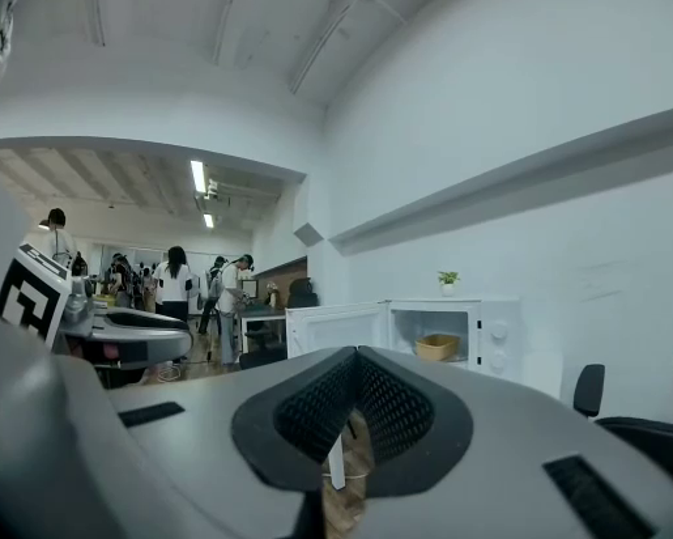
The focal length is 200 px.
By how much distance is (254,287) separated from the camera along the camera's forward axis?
4687 millimetres

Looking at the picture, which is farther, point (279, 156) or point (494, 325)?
point (279, 156)

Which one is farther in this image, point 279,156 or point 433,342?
point 279,156

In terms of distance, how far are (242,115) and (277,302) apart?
255.3 cm

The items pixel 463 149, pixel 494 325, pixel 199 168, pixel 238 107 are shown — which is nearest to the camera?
pixel 494 325

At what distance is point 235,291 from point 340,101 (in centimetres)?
274.6

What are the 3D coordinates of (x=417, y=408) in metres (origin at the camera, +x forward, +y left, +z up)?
(0.064, -0.029, -0.054)

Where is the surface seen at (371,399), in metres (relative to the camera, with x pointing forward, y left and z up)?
(0.091, -0.017, -0.067)

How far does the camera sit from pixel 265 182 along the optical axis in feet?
12.037

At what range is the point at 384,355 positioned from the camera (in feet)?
0.321

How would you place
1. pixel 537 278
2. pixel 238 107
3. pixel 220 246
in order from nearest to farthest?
pixel 537 278 → pixel 238 107 → pixel 220 246

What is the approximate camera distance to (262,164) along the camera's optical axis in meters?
1.646

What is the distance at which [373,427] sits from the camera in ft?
0.288

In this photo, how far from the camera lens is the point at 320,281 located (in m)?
1.746

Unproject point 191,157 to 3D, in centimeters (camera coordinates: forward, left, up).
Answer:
(147.8, 138.8, 100.1)

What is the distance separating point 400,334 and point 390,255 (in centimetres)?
62.9

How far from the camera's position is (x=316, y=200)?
67.73 inches

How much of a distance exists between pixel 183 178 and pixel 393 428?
5.097 metres

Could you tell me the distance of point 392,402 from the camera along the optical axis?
0.077 metres

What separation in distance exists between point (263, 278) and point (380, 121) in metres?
4.126

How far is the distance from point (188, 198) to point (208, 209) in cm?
59.7

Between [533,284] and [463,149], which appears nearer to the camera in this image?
[533,284]

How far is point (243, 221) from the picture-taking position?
17.935 feet
